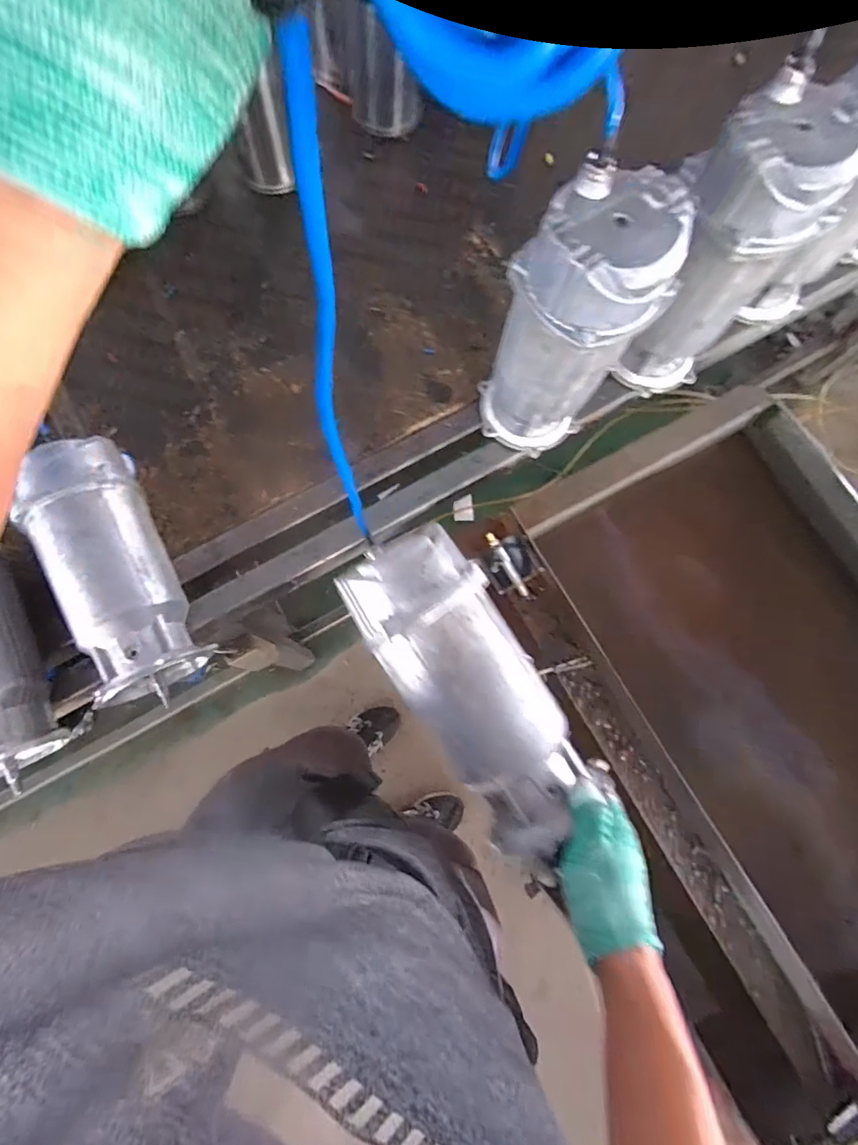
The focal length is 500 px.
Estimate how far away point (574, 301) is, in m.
0.498
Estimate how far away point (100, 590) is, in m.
0.531
